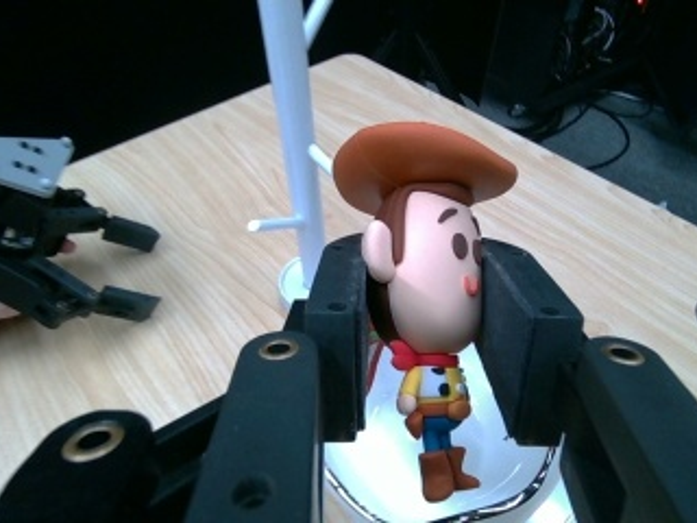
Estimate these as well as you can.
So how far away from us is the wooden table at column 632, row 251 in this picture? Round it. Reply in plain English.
Along the camera's viewing axis, the wooden table at column 632, row 251 is 38 cm out.
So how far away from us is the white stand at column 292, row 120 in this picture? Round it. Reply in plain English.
Along the camera's viewing axis, the white stand at column 292, row 120 is 26 cm out.
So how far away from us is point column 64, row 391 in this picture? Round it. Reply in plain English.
Along the camera's viewing axis, point column 64, row 391 is 33 cm out.
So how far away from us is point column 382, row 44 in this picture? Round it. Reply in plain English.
Along the camera's viewing axis, point column 382, row 44 is 135 cm out.
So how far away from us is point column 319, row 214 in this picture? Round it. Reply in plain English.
Along the camera's viewing axis, point column 319, row 214 is 31 cm out.
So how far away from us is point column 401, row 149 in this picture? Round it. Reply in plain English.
Along the camera's viewing axis, point column 401, row 149 is 10 cm out.
